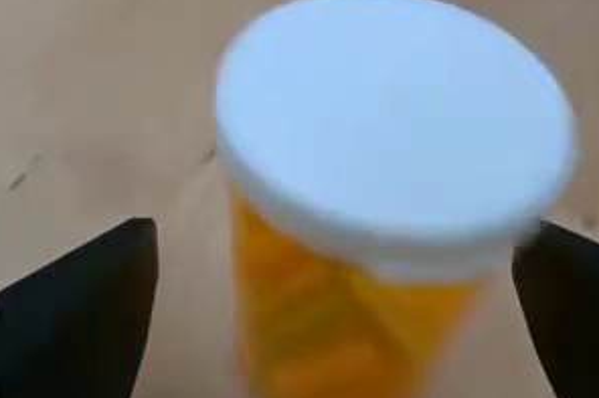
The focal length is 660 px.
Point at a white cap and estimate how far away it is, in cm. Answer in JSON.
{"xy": [399, 128], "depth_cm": 7.8}
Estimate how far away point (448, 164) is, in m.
0.074
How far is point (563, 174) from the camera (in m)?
0.075
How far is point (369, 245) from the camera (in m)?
0.070
